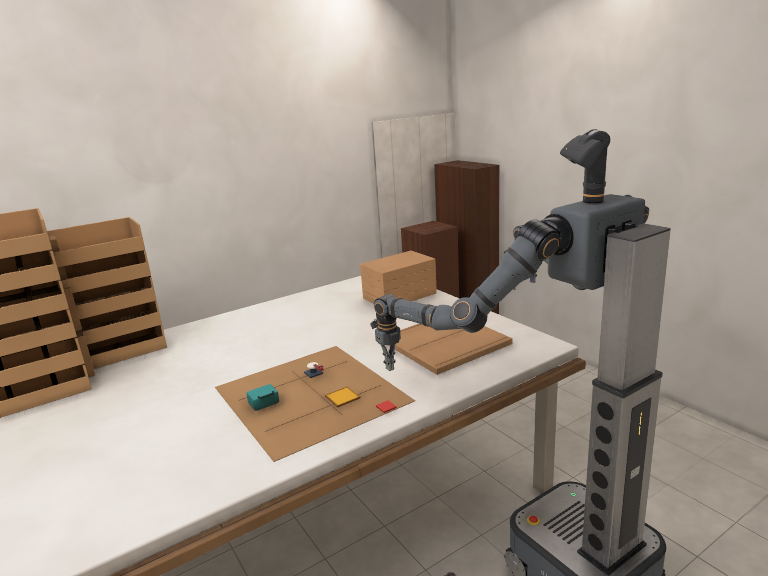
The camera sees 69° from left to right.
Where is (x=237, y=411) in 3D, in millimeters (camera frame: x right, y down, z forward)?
(-540, 455, 2058)

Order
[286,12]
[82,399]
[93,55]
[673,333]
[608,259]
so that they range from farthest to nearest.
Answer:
[286,12]
[673,333]
[93,55]
[82,399]
[608,259]

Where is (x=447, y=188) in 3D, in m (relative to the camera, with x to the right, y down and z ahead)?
(0.470, -0.737, 4.136)

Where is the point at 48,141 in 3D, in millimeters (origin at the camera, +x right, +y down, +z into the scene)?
(-1716, -749, 2857)

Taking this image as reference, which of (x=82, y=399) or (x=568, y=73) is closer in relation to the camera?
(x=82, y=399)

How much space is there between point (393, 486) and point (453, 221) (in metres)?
2.110

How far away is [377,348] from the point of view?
247.6cm

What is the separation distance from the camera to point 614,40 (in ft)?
9.898

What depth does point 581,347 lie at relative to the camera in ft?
12.260

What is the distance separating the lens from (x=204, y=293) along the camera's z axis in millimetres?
3516

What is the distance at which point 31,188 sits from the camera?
9.408ft

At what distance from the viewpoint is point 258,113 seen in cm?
341.6

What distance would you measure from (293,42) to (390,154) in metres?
0.992

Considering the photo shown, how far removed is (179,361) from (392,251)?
2075 millimetres

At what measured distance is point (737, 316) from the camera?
2.832 metres

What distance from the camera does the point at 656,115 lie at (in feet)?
9.599

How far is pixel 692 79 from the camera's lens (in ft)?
8.966

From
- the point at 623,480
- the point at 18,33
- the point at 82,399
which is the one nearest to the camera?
the point at 623,480

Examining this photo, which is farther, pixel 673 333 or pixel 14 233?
pixel 673 333

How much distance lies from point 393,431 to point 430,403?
20.7 cm

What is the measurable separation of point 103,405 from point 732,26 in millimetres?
3156

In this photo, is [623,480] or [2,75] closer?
[623,480]

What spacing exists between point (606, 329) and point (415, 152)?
2.720 metres
